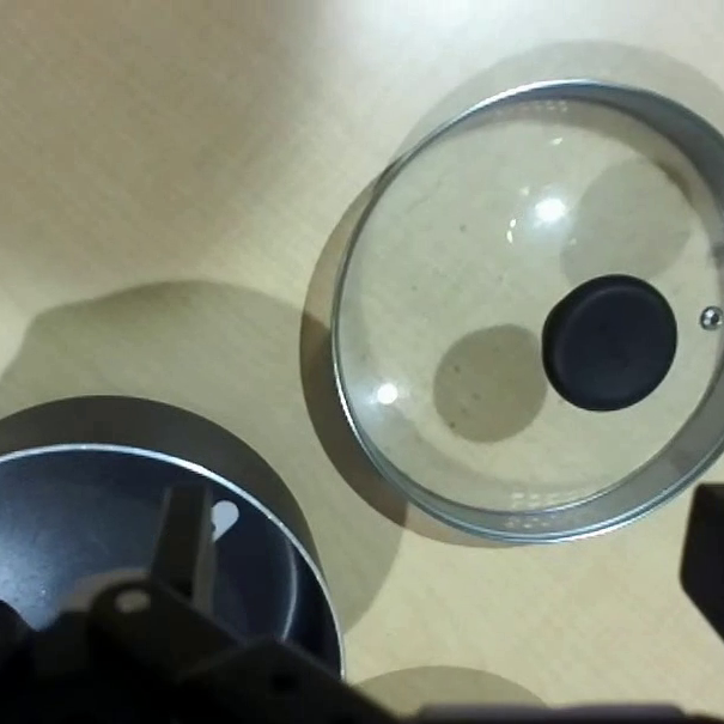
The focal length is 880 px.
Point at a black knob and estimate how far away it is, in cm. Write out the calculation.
Position in the image: (610, 342)
Opposite edges: (609, 275), (609, 411)
Apparent size = 411 − 275 = 136 px
Real size ≈ 5.5 cm
Depth = focal length × real size ÷ apparent size = 880 × 5.5 ÷ 136 = 35.6 cm
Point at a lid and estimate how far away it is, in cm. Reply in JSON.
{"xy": [537, 269], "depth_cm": 41.8}
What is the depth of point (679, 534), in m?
0.460
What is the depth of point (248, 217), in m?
0.399
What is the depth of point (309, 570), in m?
0.386
